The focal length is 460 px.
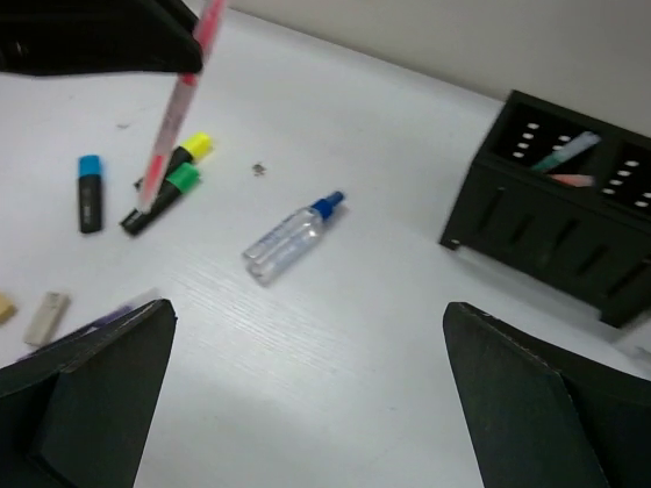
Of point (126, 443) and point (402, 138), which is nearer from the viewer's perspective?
point (126, 443)

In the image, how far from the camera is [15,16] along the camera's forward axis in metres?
0.174

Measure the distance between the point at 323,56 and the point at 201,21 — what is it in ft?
1.622

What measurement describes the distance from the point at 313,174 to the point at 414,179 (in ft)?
0.388

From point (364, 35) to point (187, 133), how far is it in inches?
11.13

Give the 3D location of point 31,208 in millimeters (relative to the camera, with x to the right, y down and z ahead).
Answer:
(-340, -41, 513)

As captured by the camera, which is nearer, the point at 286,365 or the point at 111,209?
the point at 286,365

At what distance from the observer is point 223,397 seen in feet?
1.323

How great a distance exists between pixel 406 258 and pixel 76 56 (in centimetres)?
36.2

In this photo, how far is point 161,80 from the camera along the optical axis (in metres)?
0.632

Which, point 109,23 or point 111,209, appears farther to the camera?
point 111,209

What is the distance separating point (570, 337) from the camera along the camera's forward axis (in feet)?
1.438

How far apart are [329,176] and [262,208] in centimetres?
9.0

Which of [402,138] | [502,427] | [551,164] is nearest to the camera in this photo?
[502,427]

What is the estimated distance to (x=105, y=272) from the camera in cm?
47.0

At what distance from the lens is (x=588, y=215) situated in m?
0.363

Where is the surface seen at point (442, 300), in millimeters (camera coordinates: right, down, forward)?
(115, 56, 458)

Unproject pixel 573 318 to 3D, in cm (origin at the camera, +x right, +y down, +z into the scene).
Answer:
(23.9, 7.2, 44.9)

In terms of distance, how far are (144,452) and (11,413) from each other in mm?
360

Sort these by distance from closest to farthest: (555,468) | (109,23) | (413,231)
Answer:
(555,468) → (109,23) → (413,231)

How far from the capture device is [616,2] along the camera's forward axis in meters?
0.473

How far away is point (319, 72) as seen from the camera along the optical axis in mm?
641

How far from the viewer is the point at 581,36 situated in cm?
51.1
